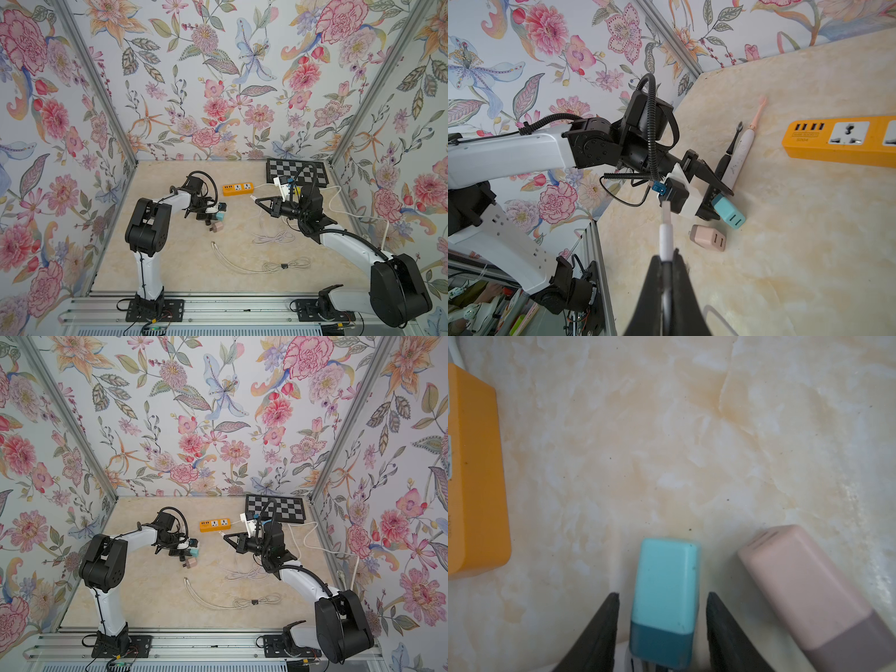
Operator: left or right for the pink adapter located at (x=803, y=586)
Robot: right
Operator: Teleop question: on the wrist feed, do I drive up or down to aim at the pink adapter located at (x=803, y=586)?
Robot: up
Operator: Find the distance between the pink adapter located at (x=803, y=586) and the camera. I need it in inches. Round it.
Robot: 3 inches
